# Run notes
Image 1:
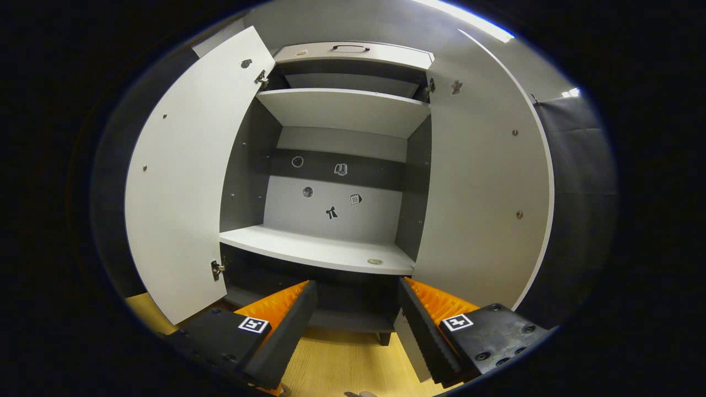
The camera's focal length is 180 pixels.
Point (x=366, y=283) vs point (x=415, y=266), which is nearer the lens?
The closer one is point (x=415, y=266).
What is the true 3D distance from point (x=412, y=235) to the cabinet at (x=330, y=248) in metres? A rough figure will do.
About 0.22 meters.
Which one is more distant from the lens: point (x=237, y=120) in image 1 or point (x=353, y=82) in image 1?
The more distant is point (x=353, y=82) in image 1.
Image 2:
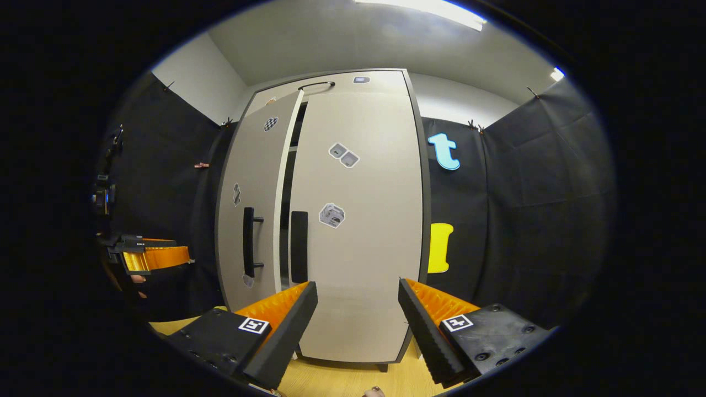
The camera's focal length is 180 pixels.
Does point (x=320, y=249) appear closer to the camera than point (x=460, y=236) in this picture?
Yep.
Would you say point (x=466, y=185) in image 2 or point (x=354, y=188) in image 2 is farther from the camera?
My answer is point (x=466, y=185) in image 2.
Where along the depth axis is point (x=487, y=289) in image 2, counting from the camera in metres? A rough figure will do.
0.67 meters from the camera.
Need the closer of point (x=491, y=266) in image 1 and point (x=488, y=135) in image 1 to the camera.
Looks like point (x=491, y=266) in image 1.
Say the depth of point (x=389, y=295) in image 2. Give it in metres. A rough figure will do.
Estimated at 0.29 meters.
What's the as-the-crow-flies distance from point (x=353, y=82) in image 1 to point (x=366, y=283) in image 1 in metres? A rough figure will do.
It's about 0.82 meters.
